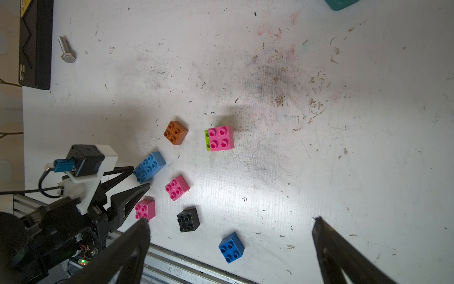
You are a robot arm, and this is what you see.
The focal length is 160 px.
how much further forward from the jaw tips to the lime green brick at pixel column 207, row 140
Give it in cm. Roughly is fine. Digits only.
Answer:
16
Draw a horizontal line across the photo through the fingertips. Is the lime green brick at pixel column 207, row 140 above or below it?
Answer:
above
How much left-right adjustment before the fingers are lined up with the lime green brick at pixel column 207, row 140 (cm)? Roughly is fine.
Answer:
left: 4
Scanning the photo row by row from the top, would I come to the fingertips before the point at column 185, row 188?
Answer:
no
